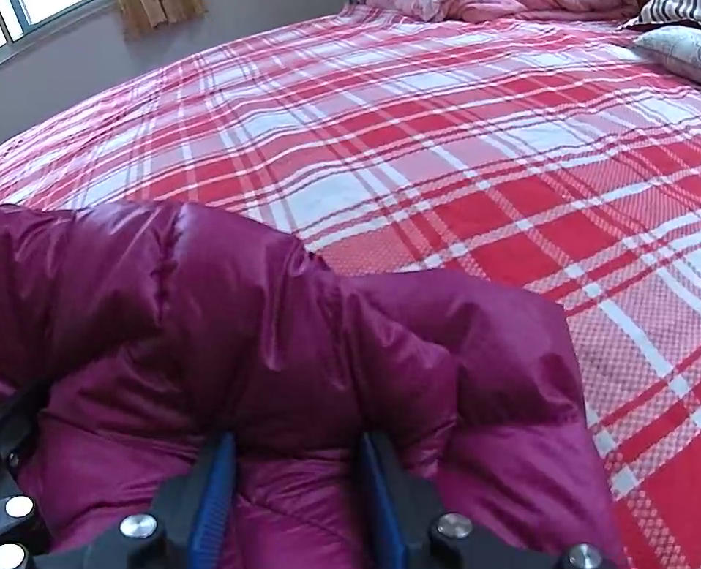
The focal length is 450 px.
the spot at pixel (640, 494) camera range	9.8cm
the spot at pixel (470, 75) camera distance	41.2cm
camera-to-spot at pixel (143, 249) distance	11.3cm
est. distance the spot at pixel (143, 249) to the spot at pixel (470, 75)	40.4cm
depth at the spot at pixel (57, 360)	11.5cm
